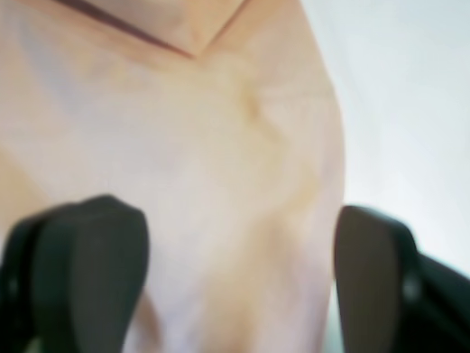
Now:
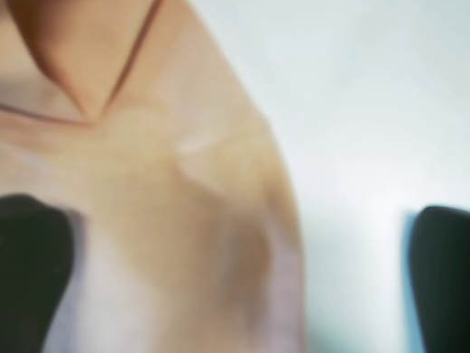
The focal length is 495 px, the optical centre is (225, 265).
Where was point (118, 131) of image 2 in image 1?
[215, 68]
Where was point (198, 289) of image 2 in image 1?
[256, 204]
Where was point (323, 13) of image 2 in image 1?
[393, 19]
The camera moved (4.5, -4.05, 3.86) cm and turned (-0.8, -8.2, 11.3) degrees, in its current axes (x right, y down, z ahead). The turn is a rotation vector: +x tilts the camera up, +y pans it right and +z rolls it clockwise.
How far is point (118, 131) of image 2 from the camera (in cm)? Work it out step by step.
Same point in image 1: (215, 68)
Lens distortion: small
Without the rotation = (215, 68) rotated by (0.8, 8.2, -11.3) degrees = (246, 58)
Disparity in x = 246 - 118 = 128 px
Pixels from centre = 246 - 225 = 21 px
Depth = (focal length × move right - pixels from centre × move ahead) / disparity = (495 × 4.5 - 21 × 3.86) / 128 = (2227.5 - 81.06) / 128 = 2146.44 / 128 = 16.8 cm
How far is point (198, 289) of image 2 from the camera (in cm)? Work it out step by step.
Same point in image 1: (256, 204)
Lens distortion: small
Without the rotation = (256, 204) rotated by (0.8, 8.2, -11.3) degrees = (314, 184)
Disparity in x = 314 - 198 = 116 px
Pixels from centre = 314 - 225 = 89 px
Depth = (focal length × move right - pixels from centre × move ahead) / disparity = (495 × 4.5 - 89 × 3.86) / 116 = (2227.5 - 343.54) / 116 = 1883.96 / 116 = 16.2 cm
